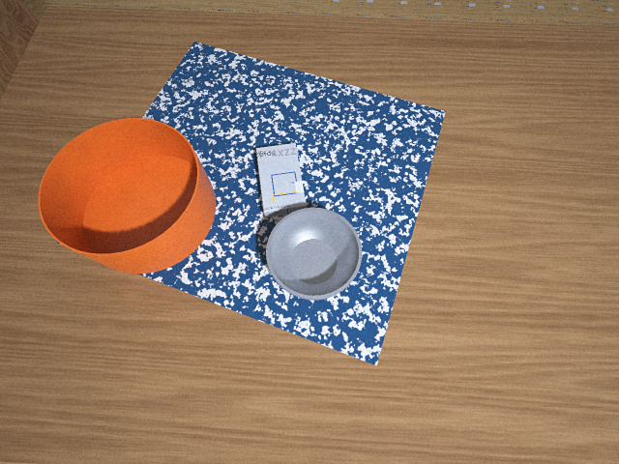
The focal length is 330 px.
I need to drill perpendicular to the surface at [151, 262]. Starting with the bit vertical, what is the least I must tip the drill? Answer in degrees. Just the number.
89
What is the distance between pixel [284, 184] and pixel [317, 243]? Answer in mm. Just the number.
92
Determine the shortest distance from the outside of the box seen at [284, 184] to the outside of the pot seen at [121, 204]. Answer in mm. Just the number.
65
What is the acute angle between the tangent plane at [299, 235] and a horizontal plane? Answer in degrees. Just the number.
43
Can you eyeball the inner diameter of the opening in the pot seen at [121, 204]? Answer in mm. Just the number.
177
